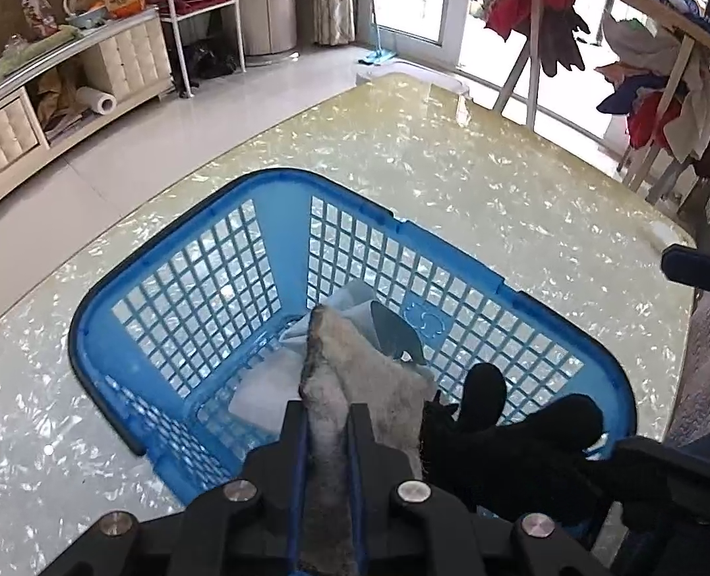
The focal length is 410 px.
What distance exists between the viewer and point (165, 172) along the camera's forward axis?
113.6cm

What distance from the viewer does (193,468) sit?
0.517 ft

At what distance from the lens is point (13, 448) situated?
0.235m

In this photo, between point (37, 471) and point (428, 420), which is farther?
point (37, 471)

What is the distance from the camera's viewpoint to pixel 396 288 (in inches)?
9.78

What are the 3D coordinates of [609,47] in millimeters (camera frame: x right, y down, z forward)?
(518, -485, 581)

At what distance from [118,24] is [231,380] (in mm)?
1459

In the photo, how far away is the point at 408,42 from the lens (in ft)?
5.697

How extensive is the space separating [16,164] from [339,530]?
156.1 centimetres

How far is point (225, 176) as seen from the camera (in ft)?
1.462

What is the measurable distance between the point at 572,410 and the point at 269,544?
0.130 m

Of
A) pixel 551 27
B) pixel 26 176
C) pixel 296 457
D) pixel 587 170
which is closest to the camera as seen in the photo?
pixel 296 457

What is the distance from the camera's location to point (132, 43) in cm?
113.8

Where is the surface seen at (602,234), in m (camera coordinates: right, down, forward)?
(0.308, -0.069, 0.430)

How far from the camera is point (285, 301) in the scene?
0.318 metres

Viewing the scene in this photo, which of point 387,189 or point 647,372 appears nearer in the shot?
point 647,372

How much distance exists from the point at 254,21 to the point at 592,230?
1.686 meters

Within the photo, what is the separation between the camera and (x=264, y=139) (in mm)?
492

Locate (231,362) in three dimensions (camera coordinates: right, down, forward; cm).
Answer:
(-9.5, 5.7, 29.8)

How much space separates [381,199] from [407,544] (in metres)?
0.395

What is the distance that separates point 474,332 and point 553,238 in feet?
0.847

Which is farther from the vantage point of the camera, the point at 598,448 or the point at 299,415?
the point at 598,448

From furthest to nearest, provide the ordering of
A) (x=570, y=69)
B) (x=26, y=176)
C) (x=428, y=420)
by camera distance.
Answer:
(x=26, y=176) > (x=570, y=69) > (x=428, y=420)
